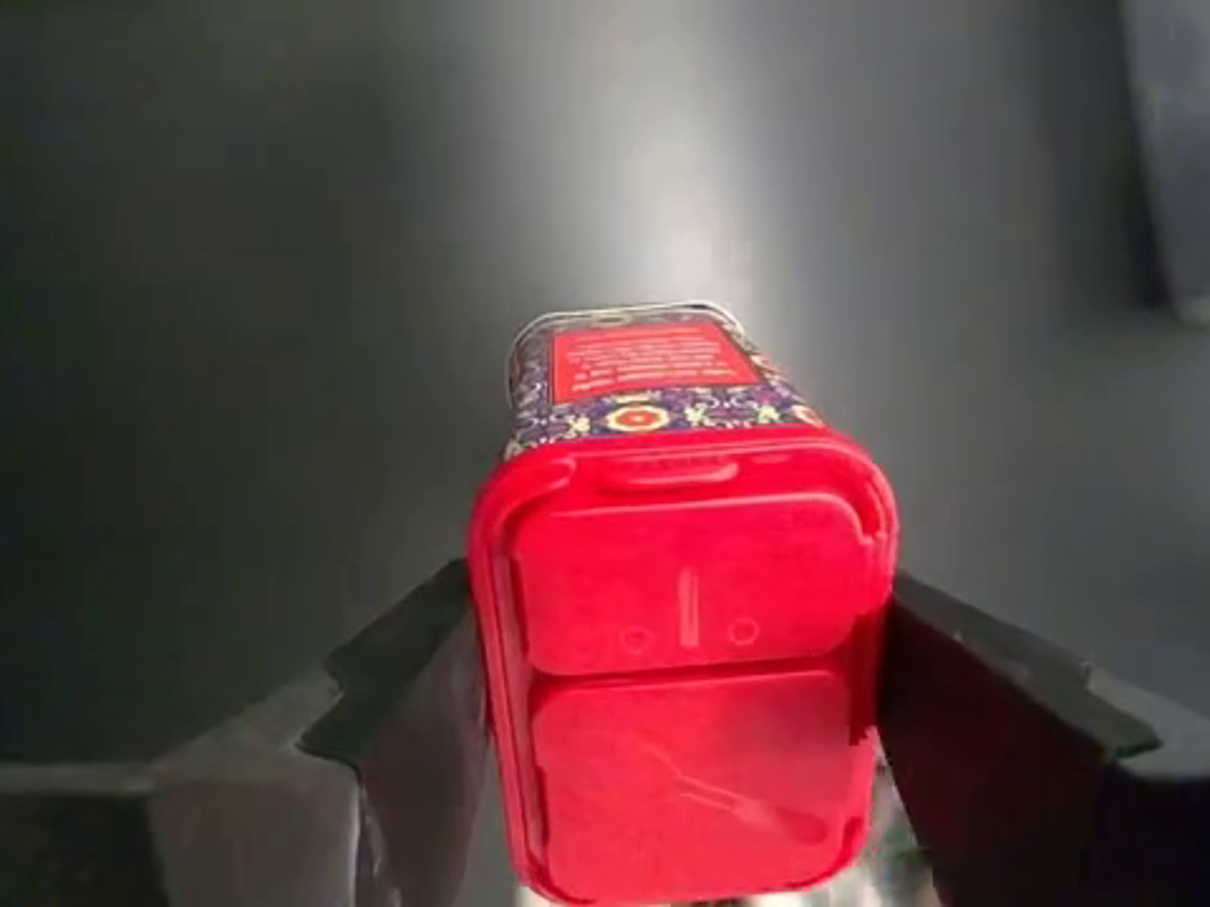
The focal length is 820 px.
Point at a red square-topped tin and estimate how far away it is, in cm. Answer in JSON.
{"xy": [686, 520], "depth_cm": 8.0}
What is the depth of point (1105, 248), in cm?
34.4
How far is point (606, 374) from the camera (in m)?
0.11
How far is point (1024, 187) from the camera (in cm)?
33.9
